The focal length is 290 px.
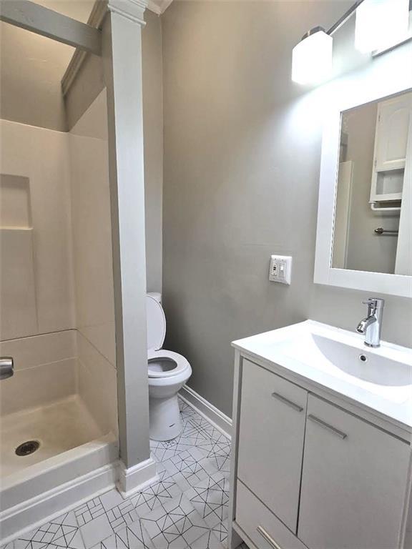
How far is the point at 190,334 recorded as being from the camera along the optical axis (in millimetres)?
2057

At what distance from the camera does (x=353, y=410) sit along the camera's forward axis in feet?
2.29

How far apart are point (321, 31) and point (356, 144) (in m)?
0.42

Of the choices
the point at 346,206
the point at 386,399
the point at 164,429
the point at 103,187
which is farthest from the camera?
the point at 164,429

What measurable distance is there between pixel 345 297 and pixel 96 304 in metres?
1.25

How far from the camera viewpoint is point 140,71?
1.20m

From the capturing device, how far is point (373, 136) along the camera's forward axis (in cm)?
104

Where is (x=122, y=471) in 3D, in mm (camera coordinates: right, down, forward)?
(-405, 958, 1388)

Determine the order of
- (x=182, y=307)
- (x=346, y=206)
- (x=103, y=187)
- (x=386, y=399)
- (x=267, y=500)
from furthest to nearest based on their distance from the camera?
(x=182, y=307), (x=103, y=187), (x=346, y=206), (x=267, y=500), (x=386, y=399)

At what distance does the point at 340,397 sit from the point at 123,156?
1154 mm

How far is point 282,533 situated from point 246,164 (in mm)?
1544

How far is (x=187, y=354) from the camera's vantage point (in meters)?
2.12

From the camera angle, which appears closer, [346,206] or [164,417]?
[346,206]

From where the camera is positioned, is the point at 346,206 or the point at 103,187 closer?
the point at 346,206

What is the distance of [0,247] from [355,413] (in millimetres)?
1972

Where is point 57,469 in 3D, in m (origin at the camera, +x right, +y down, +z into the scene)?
(-0.66, 0.86, 1.26)

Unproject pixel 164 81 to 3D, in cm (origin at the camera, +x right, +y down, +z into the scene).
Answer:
(-31, -144, 214)

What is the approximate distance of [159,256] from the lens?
7.57ft

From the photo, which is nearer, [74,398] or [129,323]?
[129,323]

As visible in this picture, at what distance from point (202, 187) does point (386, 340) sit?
1333 millimetres

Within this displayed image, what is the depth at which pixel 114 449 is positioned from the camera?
1.41 meters

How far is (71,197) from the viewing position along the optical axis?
1.89 meters

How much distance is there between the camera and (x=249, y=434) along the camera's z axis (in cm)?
102
